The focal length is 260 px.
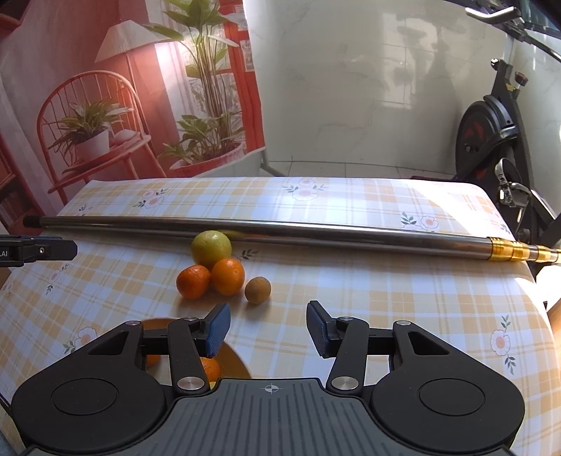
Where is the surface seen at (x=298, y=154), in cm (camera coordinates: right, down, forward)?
(16.2, -49.1, 135.8)

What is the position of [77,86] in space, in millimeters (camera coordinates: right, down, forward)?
(-641, -532, 577)

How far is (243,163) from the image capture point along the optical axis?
1.161 metres

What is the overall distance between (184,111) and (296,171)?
2.215 feet

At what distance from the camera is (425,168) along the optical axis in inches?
47.68

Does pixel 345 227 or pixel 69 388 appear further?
pixel 345 227

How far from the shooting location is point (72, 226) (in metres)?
0.400

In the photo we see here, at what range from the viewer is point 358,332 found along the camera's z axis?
0.084 meters

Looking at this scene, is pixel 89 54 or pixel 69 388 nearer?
pixel 69 388

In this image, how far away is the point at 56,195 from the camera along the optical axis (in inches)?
29.24

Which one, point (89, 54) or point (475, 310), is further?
point (89, 54)

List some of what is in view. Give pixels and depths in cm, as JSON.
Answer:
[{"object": "yellow-green citrus", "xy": [211, 247], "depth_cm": 28.0}, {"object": "small brown fruit", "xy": [257, 289], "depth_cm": 25.2}, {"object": "orange plate", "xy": [234, 360], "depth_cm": 19.8}, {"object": "long steel pole", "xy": [316, 233], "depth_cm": 28.8}, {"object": "tangerine", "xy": [211, 369], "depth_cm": 18.7}]

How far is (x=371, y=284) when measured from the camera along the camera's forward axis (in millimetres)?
256

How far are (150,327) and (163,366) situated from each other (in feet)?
0.131

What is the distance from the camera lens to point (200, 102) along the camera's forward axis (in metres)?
0.882

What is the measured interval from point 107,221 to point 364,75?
1192 millimetres

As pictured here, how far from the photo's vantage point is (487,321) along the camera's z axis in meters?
0.193

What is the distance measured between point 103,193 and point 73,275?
0.824 feet
